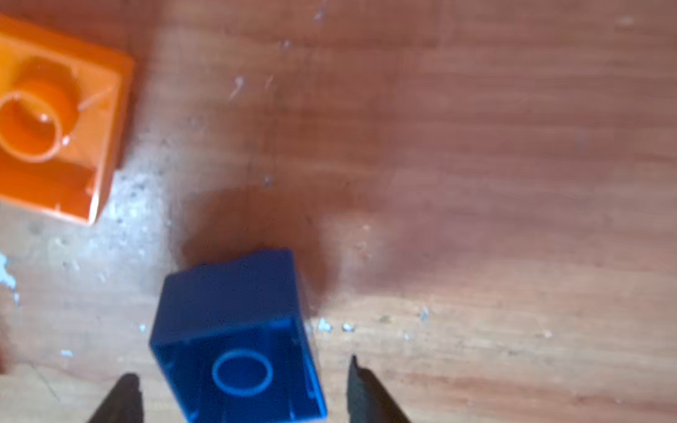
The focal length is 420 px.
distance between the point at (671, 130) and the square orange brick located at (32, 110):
13.5 cm
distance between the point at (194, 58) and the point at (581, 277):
11.1 cm
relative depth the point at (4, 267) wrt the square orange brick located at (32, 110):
2.6 cm
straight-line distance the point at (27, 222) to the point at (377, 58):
9.0 cm
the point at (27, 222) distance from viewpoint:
8.9 cm
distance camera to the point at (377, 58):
8.5 cm
